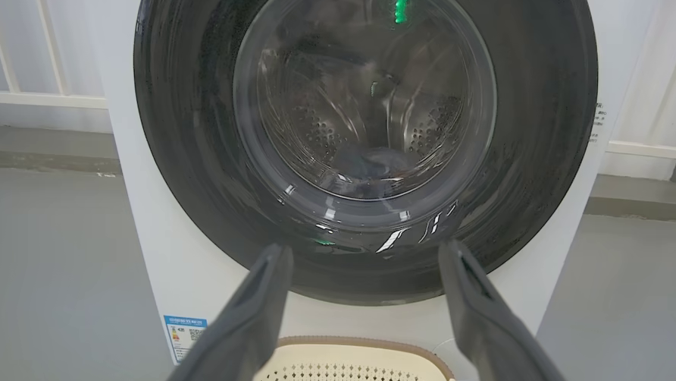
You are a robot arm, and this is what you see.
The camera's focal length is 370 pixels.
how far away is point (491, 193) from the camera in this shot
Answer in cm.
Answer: 39.4 centimeters
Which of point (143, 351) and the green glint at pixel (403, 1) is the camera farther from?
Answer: point (143, 351)
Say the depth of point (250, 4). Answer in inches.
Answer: 13.9 inches
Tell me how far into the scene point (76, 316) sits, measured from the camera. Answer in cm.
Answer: 73.2 centimeters
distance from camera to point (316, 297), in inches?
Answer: 19.0 inches
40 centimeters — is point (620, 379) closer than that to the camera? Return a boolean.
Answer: false
